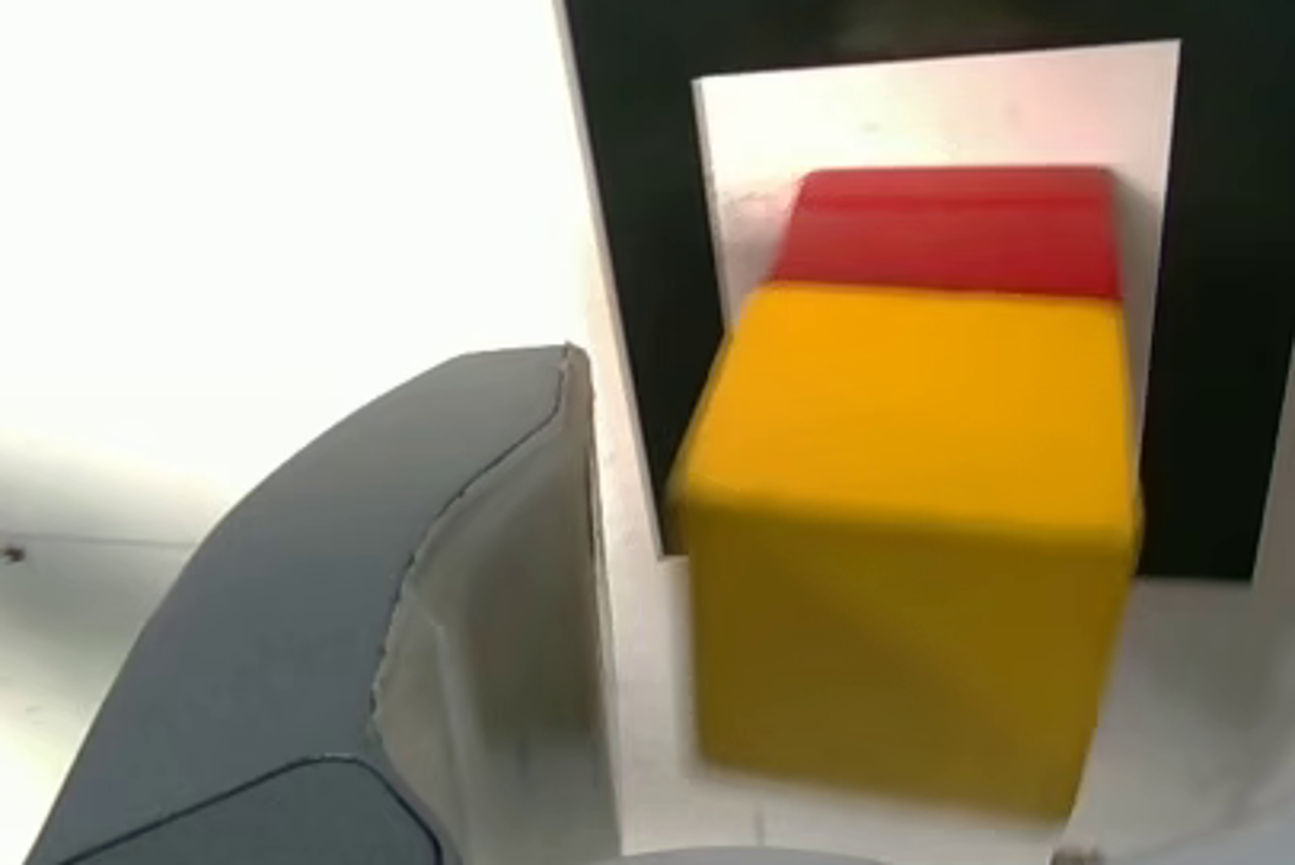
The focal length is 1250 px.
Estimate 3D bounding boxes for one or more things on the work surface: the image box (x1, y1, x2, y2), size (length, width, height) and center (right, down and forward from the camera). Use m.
- red block: [769, 166, 1120, 300]; [0.039, 0.004, 0.031]; [0.038, -0.028, 0.163] m

